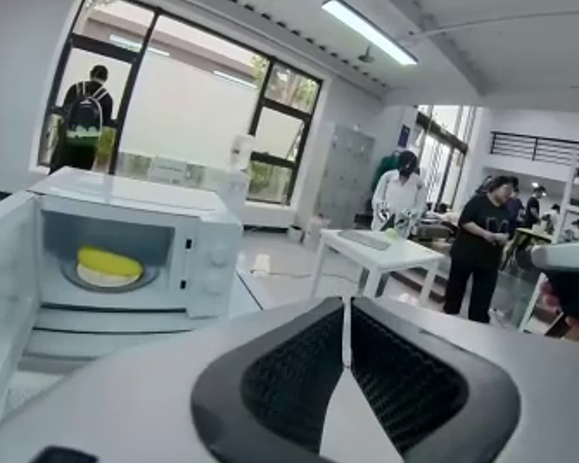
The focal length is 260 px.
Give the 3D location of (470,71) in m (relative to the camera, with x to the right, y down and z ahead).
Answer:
(2.181, -1.904, 2.282)

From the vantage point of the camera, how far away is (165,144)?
3.245 m

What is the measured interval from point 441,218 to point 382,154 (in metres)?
1.785

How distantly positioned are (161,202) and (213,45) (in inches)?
137.26

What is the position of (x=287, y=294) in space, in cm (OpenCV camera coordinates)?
(-2.3, 58.4, 248.5)

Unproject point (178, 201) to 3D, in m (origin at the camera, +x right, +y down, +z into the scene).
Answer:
(-0.280, -0.068, 0.659)

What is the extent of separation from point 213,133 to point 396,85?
3149mm

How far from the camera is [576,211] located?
1.552 meters

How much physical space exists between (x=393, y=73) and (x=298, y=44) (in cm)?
156.6

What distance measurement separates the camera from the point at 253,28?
2.774 metres

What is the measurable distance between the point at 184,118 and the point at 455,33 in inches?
135.26

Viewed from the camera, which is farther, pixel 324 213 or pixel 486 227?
pixel 324 213

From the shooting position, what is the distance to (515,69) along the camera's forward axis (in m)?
1.911

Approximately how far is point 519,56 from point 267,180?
12.667ft

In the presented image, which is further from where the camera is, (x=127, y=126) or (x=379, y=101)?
(x=379, y=101)

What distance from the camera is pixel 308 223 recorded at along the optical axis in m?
3.893

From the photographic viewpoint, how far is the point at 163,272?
73.1 cm

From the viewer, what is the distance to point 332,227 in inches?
162.34

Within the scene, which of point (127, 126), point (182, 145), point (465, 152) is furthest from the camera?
point (465, 152)

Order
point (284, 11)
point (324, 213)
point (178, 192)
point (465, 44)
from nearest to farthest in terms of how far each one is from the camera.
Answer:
point (178, 192), point (465, 44), point (284, 11), point (324, 213)

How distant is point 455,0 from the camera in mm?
1342

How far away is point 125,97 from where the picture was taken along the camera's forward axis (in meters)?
2.784

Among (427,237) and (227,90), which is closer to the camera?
(227,90)
